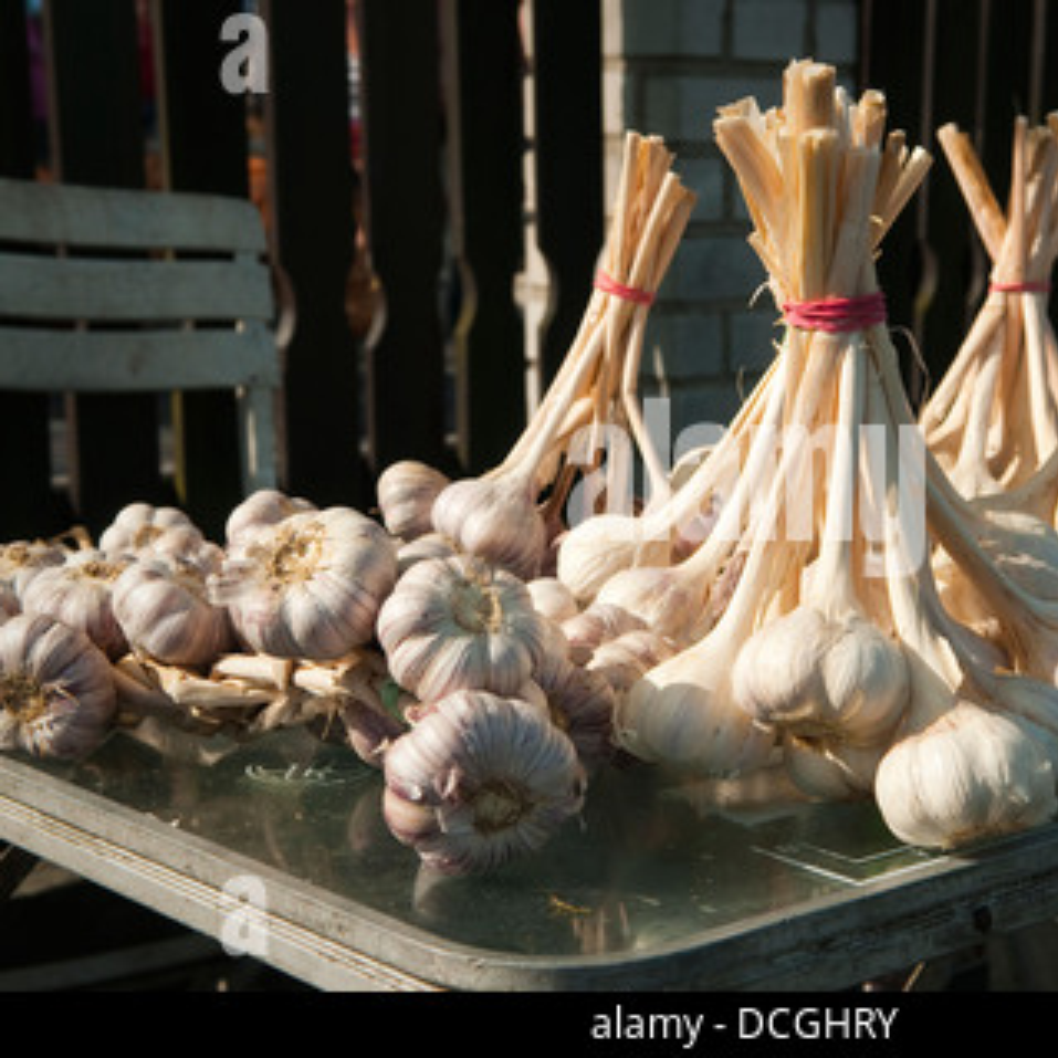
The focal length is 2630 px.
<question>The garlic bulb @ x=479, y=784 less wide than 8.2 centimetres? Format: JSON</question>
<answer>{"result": true}</answer>
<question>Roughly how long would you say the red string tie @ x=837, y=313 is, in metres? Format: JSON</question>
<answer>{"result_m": 0.034}</answer>
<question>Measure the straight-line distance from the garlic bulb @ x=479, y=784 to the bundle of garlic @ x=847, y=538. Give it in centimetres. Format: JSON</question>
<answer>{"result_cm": 15.5}</answer>
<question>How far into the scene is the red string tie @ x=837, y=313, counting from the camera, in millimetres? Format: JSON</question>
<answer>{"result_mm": 882}</answer>
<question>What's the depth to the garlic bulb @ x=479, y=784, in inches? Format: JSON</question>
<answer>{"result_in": 31.8}</answer>
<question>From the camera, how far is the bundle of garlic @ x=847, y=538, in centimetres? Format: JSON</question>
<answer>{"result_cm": 87.9}</answer>
